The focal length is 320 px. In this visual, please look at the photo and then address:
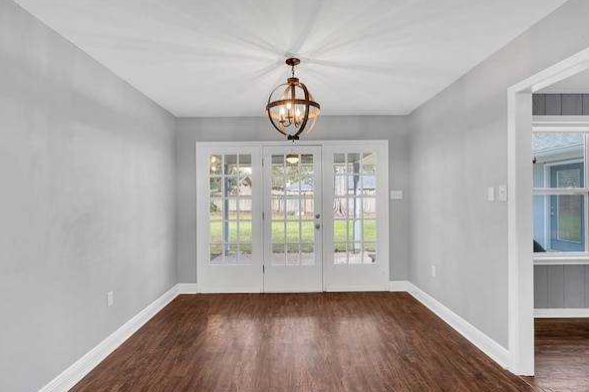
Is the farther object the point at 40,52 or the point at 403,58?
the point at 403,58

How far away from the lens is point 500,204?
8.45 feet

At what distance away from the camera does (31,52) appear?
2.01 metres

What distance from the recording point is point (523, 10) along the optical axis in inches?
81.2

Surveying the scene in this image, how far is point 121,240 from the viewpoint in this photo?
9.91 feet

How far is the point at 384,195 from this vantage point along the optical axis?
4.57 meters

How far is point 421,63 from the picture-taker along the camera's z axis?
9.24 ft

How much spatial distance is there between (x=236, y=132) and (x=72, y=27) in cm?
248

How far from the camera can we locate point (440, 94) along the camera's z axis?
363 cm

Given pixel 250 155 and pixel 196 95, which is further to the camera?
pixel 250 155

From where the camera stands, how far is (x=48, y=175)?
212 cm

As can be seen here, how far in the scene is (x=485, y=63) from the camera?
9.06 feet

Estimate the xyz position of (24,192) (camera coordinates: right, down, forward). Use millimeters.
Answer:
(-1614, -23, 1912)

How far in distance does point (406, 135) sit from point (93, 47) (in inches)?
149

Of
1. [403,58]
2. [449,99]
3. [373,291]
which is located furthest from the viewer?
[373,291]

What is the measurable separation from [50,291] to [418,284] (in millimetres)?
3906

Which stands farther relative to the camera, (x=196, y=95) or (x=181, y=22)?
(x=196, y=95)

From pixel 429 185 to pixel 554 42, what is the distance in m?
2.05

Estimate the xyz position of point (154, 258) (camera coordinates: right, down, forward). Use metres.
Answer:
(-1.65, 0.74, 3.77)

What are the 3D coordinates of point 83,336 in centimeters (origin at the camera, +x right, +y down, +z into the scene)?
(-161, 107, 242)

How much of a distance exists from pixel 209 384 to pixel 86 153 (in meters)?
2.00

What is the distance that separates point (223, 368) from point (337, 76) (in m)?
2.73

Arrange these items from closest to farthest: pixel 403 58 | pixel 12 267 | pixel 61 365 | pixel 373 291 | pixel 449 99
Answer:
pixel 12 267
pixel 61 365
pixel 403 58
pixel 449 99
pixel 373 291
